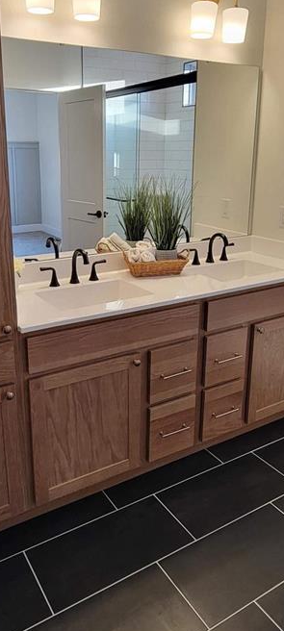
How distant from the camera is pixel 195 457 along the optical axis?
8.01 ft

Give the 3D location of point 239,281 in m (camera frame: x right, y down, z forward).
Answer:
(0.45, -0.17, 2.26)

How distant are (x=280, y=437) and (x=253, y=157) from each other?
5.05ft

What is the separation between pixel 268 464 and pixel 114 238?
4.28 ft

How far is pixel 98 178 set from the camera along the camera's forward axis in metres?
2.25

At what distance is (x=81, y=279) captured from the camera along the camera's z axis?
2229 mm

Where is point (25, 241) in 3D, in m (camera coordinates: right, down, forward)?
(-0.52, -0.33, 2.09)

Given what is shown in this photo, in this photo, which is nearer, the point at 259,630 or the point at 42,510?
the point at 259,630

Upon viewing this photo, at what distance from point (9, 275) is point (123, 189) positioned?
98 cm

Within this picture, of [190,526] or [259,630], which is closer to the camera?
[259,630]

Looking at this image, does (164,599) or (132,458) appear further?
(132,458)

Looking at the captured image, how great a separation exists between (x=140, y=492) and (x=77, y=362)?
745mm

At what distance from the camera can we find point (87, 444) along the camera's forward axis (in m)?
1.93

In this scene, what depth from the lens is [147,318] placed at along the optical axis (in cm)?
192

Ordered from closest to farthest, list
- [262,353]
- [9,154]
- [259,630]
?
[259,630], [9,154], [262,353]

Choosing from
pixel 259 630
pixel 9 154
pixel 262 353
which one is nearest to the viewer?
pixel 259 630

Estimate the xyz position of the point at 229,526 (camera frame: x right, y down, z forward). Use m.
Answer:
(0.34, 0.82, 2.02)

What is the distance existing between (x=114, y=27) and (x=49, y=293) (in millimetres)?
1215

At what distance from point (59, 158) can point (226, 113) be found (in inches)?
41.7

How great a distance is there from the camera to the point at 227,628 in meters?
1.62

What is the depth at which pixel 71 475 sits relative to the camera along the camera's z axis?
6.36ft

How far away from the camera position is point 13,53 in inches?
72.2

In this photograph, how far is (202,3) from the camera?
214cm
